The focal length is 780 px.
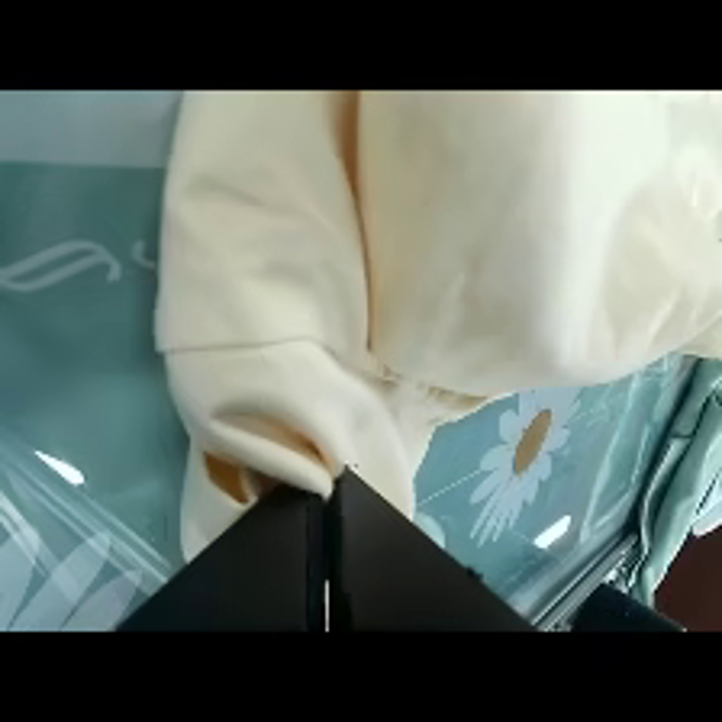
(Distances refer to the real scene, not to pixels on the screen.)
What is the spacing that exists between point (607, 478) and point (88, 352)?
49.6 centimetres

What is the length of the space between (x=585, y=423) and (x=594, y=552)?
0.23 m

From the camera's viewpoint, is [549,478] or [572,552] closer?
[549,478]

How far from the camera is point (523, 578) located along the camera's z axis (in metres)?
0.50

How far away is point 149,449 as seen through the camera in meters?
0.18

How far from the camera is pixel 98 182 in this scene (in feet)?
0.47

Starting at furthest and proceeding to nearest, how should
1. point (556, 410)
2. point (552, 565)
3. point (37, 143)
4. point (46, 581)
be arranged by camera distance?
point (552, 565), point (556, 410), point (46, 581), point (37, 143)

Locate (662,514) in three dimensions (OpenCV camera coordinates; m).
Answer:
(0.318, 0.137, 0.755)

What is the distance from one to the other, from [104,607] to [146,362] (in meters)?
0.07

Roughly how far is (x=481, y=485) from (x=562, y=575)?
0.866 feet

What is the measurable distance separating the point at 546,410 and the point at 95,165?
30.4 centimetres

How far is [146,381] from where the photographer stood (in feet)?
0.57

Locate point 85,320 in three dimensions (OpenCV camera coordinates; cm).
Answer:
(-5.0, -1.1, 15.5)

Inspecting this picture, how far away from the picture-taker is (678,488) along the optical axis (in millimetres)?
740

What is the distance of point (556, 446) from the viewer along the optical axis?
1.437 feet

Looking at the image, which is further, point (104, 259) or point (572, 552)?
point (572, 552)

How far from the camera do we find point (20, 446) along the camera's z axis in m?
0.15

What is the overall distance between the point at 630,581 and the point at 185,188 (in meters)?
0.76

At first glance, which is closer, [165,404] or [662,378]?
[165,404]

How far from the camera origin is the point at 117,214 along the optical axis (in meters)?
0.15

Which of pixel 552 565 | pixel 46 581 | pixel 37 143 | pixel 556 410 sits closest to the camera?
pixel 37 143

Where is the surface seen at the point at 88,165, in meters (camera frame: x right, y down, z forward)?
(-0.045, -0.038, 0.141)

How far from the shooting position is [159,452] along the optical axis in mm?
186
